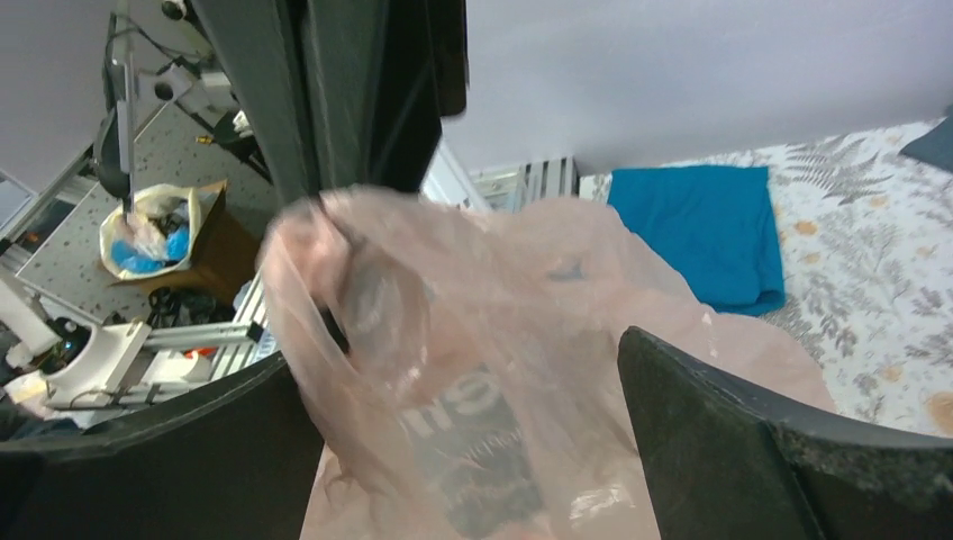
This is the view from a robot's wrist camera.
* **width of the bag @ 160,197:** 1 ft
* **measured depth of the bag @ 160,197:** 6 ft
